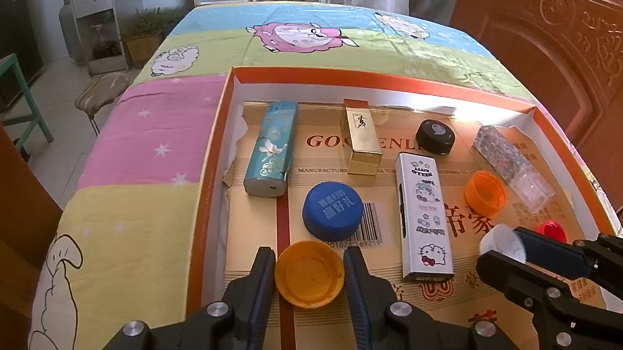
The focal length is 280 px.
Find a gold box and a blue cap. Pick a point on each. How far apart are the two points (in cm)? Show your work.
Gold box: pixel (361, 136), depth ≈ 16.8 cm
Blue cap: pixel (333, 208), depth ≈ 13.5 cm
Difference in the image plane ≈ 4.4 cm
Depth difference = 16.8 - 13.5 = 3.3 cm
Distance = sqrt(difference in the image plane^2 + depth difference^2) = sqrt(4.4^2 + 3.3^2) = 5.5 cm
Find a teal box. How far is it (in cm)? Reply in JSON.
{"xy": [273, 148], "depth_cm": 16.3}
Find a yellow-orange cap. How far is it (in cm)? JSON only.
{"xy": [310, 275], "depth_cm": 12.0}
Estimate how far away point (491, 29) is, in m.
0.640
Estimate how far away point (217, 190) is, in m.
0.143
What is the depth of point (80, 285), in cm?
10.5
